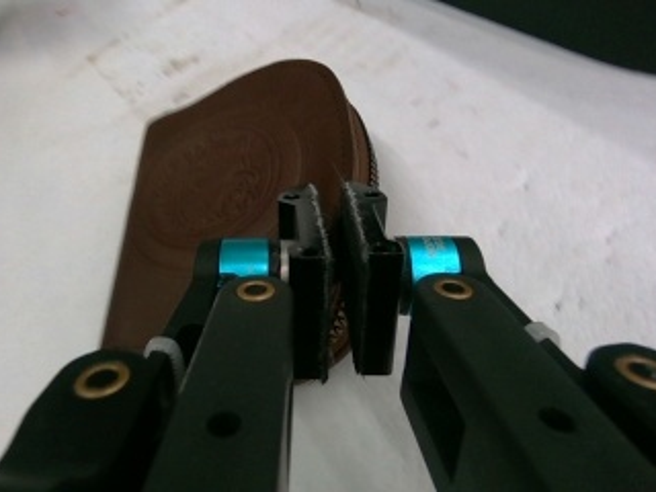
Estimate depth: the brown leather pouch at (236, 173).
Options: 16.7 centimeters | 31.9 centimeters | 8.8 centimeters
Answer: 16.7 centimeters
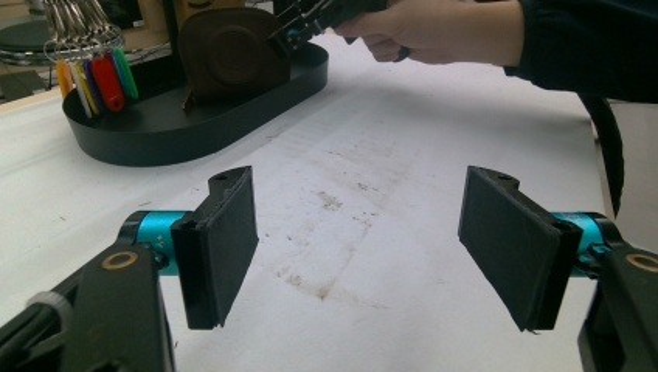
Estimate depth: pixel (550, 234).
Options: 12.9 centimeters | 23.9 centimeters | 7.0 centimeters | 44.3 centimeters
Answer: 7.0 centimeters
